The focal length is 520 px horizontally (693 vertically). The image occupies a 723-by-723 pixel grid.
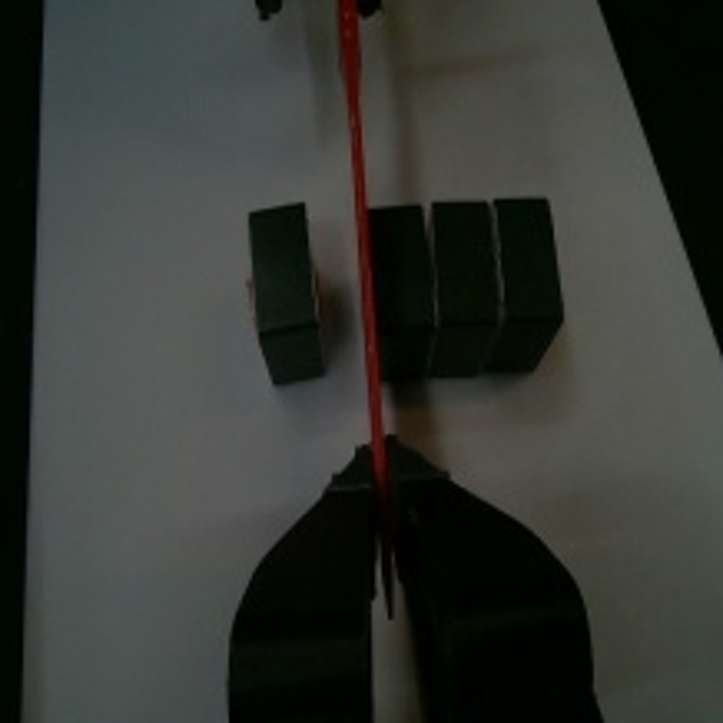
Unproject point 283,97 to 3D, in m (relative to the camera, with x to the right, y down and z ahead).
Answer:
(-0.035, -0.089, 0.237)

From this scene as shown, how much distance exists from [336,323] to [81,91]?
14.4cm

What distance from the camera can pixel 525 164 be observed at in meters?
0.230

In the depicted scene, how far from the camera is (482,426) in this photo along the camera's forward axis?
0.199 meters

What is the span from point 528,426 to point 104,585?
0.162m

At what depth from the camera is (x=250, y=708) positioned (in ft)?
0.225

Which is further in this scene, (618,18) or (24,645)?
(618,18)

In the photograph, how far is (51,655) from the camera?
176 millimetres

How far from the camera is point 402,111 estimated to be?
0.237m

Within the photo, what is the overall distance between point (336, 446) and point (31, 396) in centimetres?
11.9

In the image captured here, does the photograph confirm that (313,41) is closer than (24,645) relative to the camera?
No

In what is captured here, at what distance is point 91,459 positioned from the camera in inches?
7.63

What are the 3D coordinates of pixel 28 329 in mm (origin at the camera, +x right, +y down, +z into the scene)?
(-132, -9, 207)

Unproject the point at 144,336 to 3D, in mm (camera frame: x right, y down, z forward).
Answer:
(-86, -7, 207)

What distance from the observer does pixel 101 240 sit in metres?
0.218

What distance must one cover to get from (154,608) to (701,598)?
196 millimetres

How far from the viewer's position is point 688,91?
0.793 feet

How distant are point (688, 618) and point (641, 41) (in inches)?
7.76

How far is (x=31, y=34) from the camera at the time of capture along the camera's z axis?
24.6 centimetres

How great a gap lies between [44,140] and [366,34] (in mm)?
148

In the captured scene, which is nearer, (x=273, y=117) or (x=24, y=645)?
(x=24, y=645)
